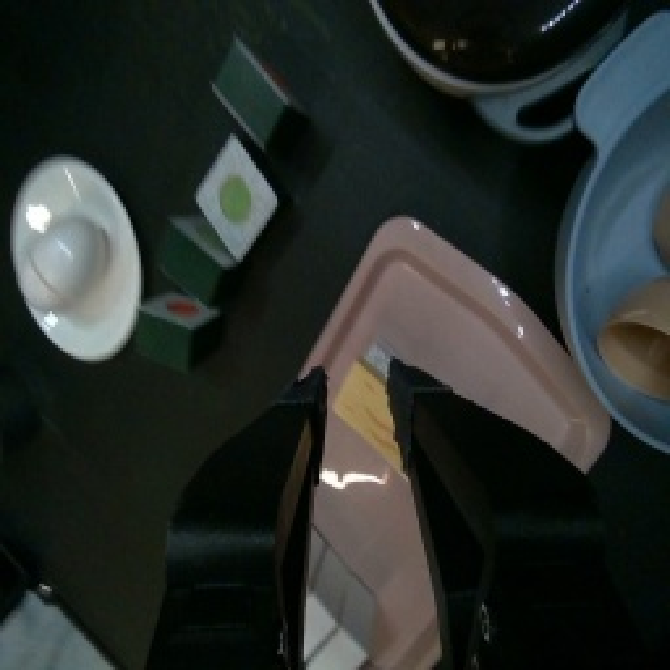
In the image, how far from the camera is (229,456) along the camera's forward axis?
89 mm

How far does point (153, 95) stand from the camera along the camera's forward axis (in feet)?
0.80

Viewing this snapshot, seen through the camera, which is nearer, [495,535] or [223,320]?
[495,535]

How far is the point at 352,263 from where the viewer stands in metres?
0.23

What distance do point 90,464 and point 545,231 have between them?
0.32 metres

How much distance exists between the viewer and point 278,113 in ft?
0.67

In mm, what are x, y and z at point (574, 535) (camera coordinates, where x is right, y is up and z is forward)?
(41, -26, 71)

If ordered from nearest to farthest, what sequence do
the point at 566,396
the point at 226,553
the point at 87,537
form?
the point at 226,553, the point at 566,396, the point at 87,537

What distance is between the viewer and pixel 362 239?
0.756 feet

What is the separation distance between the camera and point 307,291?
0.784 feet

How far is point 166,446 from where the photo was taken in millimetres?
273

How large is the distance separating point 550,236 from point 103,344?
0.28 m

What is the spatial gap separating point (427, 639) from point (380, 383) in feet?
0.44

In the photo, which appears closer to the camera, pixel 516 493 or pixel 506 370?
pixel 516 493

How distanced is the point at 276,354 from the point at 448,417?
16.1cm

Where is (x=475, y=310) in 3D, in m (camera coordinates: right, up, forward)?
(0.074, 0.009, 0.221)

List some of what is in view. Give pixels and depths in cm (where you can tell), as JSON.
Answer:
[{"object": "white egg", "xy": [74, 249], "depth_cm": 25.1}, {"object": "pink tray", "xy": [485, 328], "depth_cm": 22.3}, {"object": "egg sushi", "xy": [365, 420]}]

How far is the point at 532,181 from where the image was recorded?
0.21m
